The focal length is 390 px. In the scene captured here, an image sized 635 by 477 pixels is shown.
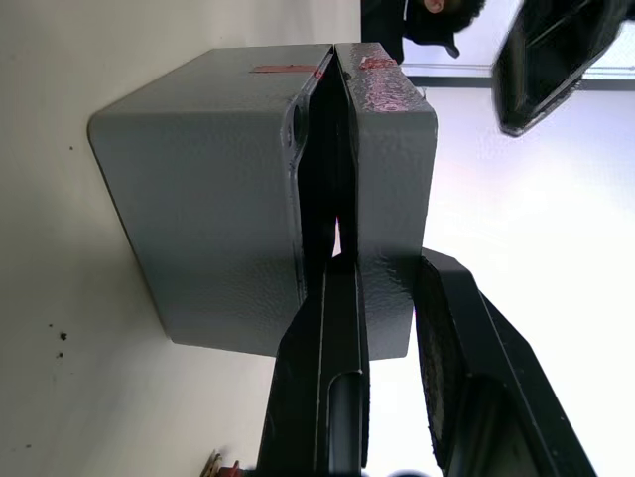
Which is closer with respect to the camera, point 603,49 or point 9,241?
point 9,241

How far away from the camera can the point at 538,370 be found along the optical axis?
6.1cm

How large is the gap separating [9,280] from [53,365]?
0.066ft

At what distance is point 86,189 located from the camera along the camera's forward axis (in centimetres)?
7.9

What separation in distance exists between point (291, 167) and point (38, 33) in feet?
0.159

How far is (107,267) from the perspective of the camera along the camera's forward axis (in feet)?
0.286

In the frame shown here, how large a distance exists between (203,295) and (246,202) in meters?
0.031

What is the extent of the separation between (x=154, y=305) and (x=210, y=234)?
37 millimetres

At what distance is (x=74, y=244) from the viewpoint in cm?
7.7

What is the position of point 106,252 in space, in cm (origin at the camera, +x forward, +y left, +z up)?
(8.6, 4.7, -0.4)

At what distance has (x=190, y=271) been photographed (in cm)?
9.3

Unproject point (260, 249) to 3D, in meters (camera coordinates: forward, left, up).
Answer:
(0.086, 0.013, -0.003)

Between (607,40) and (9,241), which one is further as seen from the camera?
(607,40)

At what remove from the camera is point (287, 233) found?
0.272ft

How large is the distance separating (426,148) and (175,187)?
5.1 centimetres

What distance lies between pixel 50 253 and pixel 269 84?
5.6 cm

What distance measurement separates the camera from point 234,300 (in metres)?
0.096

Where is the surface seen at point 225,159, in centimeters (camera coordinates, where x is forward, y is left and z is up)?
(7.4, 1.8, 1.5)

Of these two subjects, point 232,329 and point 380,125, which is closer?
point 380,125

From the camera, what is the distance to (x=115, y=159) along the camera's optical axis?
0.255 ft

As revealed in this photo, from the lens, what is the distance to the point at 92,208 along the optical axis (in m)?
0.081
